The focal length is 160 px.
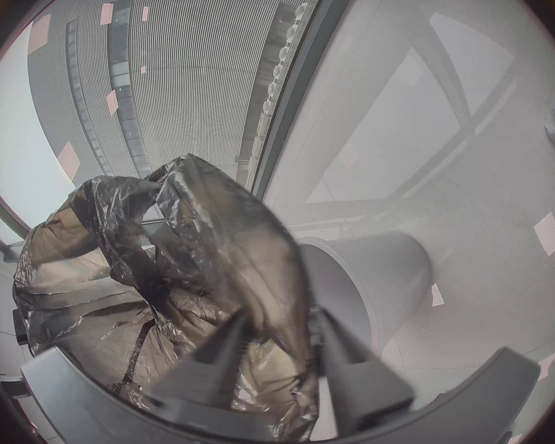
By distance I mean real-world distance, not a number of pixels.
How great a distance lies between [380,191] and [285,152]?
465 millimetres

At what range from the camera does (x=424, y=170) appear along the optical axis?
0.22 m

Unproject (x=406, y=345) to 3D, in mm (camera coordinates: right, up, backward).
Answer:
(312, -299, -259)

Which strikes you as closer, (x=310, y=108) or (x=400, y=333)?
(x=400, y=333)

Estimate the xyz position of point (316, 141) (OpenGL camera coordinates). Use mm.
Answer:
(126, 265, -491)

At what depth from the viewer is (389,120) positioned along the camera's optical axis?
263 mm

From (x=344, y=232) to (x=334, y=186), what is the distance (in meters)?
0.14

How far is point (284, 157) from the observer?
2.262 ft

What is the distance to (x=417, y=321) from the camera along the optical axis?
0.25 meters

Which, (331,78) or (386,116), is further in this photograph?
(331,78)

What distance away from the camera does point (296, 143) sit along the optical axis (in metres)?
0.59

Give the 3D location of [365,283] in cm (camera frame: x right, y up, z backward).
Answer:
(8.7, -6.0, -14.1)

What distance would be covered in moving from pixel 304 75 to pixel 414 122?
0.40m

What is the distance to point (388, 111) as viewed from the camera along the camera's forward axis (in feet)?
0.85

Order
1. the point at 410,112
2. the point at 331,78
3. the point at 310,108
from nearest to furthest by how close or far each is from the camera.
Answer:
1. the point at 410,112
2. the point at 331,78
3. the point at 310,108

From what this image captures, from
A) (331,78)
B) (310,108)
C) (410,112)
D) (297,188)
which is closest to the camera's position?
(410,112)

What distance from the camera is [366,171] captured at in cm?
35.0

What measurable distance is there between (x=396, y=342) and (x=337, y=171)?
0.49 meters

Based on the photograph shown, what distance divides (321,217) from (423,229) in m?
0.32

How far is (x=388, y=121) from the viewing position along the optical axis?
0.878 feet

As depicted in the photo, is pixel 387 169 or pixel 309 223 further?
pixel 309 223

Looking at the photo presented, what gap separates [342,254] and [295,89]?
582 mm

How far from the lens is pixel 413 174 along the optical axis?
0.25m
